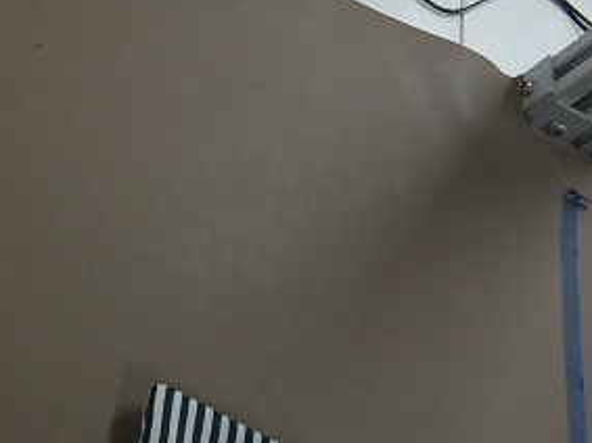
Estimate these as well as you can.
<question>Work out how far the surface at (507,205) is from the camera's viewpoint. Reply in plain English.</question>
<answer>49.4 centimeters.</answer>
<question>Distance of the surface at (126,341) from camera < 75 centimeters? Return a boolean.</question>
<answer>True</answer>
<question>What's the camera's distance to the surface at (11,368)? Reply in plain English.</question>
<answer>Close to 32.7 centimeters.</answer>
